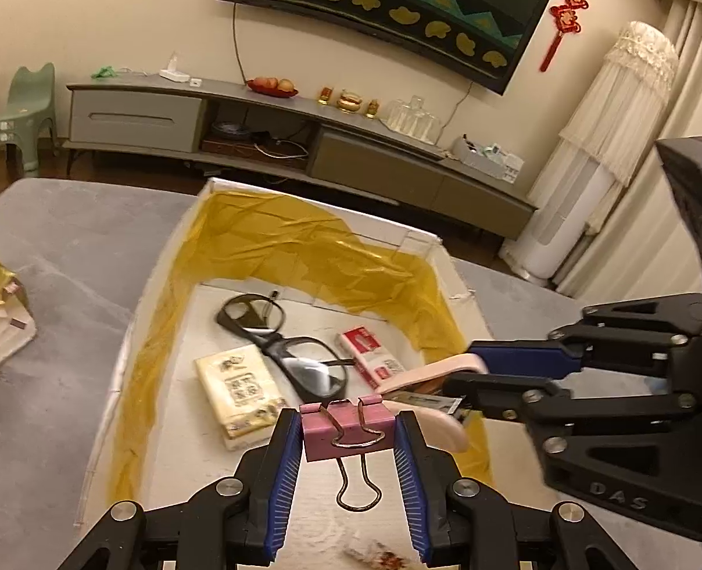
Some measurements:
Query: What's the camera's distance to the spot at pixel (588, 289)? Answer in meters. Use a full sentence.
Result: In this image, the depth of the spot at pixel (588, 289) is roughly 1.799 m.
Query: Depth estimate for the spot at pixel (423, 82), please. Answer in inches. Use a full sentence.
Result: In camera coordinates, the spot at pixel (423, 82) has a depth of 61.8 in.
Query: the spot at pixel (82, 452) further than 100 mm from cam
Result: yep
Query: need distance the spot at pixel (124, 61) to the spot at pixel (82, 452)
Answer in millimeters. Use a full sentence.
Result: The spot at pixel (124, 61) and the spot at pixel (82, 452) sit about 1818 mm from each other.
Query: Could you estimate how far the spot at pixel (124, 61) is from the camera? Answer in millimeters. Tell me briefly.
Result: The spot at pixel (124, 61) sits 1201 mm from the camera.
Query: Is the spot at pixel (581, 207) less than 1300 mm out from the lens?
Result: nope
